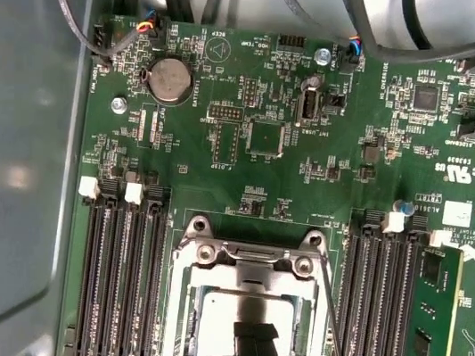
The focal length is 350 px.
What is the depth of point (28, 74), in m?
0.128
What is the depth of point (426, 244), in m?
0.160
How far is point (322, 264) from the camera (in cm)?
16.6
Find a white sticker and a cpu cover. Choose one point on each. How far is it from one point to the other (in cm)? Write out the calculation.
White sticker: pixel (458, 213), depth ≈ 16.8 cm
Cpu cover: pixel (250, 257), depth ≈ 16.6 cm
Offset in the image plane ≈ 10.2 cm
Depth offset = 16.8 − 16.6 = 0.2 cm
Straight-line distance = √(offset in the image plane² + depth offset²) = √(10.2² + 0.2²) = 10.2 cm
